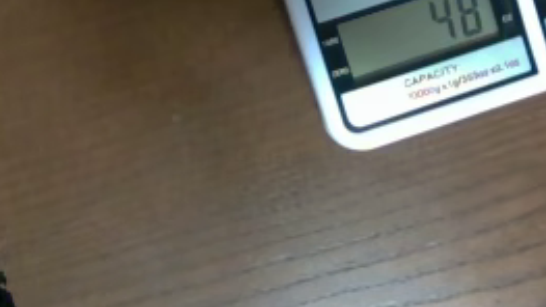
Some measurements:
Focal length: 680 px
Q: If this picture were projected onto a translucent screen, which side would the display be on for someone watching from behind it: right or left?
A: left
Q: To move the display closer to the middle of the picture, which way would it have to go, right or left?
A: left
